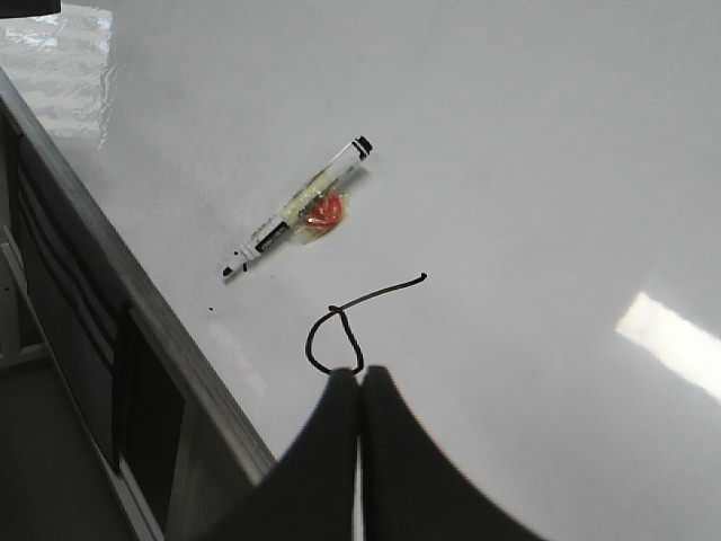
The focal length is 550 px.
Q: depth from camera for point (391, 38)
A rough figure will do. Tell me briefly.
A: Roughly 459mm.
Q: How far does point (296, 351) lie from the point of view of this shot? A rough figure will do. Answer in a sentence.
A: Point (296, 351) sits about 357mm away.
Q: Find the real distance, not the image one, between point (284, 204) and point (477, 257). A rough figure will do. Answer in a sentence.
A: It comes to 154mm.
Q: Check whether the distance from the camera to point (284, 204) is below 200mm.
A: No.
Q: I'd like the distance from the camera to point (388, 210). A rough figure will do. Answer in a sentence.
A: It's 386mm away.
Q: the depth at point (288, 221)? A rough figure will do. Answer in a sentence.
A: It's about 390mm away.
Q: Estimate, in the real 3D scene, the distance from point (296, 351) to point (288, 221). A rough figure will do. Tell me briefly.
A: Around 93mm, point to point.
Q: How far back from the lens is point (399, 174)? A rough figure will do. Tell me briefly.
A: Looks like 397mm.
